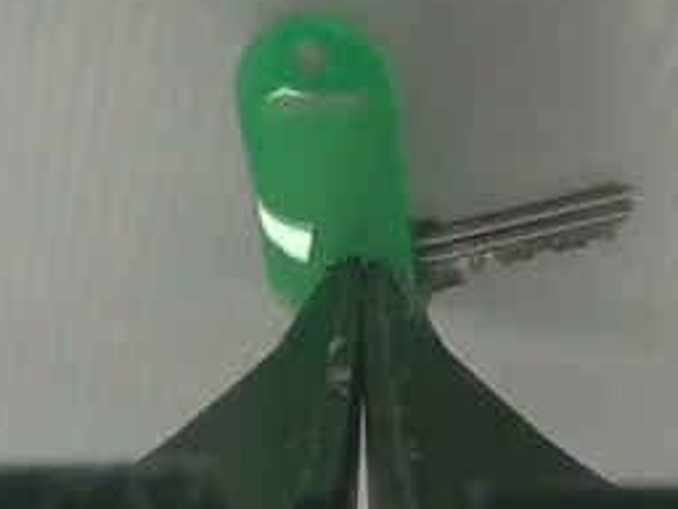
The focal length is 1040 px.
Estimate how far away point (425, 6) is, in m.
0.142
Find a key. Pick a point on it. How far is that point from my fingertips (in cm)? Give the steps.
Where the fingertips would meet: pixel (361, 287), depth ≈ 14.9 cm
Key: pixel (454, 250), depth ≈ 15.4 cm
Forward = object depth − fingertip depth = 15.4 − 14.9 = 0.5 cm
Right of the fingertips ≈ 1.4 cm
Down from the fingertips ≈ -0.5 cm
Straight-line distance = √(forward² + right² + down²) = √(0.5² + 1.4² + (-0.5)²) = 1.6 cm
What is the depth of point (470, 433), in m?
0.086
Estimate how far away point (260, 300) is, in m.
0.163
